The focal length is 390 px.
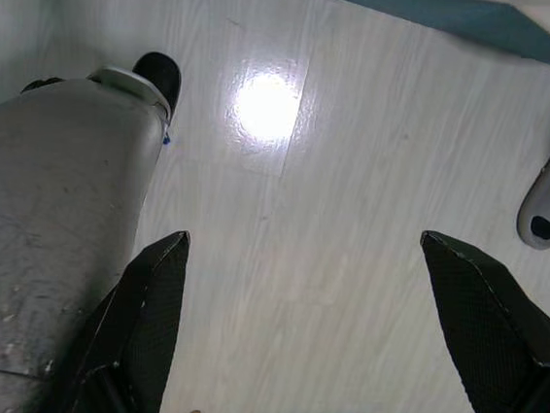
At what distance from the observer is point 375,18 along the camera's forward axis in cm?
55.8

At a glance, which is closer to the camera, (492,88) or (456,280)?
(456,280)

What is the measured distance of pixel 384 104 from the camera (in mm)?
607

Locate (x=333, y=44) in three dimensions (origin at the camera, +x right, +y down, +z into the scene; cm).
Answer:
(8.6, -23.6, 56.5)

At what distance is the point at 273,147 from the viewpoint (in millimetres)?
605

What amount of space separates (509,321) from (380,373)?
795 mm

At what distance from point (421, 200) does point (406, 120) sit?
0.143 metres

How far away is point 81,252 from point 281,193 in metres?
0.541

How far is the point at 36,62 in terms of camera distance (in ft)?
1.702

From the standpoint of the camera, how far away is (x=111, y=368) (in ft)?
0.214

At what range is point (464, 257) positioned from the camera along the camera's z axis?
91mm

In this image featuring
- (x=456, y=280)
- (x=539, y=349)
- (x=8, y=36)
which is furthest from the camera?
(x=8, y=36)

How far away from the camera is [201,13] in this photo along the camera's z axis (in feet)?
1.739

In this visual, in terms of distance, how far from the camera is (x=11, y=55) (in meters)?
0.513

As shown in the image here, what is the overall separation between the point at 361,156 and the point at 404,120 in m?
0.087

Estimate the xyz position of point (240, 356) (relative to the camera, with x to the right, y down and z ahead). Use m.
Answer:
(-0.063, 0.272, 0.724)

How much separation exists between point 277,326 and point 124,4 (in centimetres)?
56.5

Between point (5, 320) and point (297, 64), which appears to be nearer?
point (5, 320)

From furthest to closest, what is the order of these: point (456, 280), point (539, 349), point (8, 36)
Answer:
point (8, 36) > point (456, 280) > point (539, 349)

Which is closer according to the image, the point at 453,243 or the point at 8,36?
the point at 453,243

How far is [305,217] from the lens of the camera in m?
0.653

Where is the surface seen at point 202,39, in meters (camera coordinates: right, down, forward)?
(-0.101, -0.233, 0.541)

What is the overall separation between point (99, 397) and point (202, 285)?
0.616m
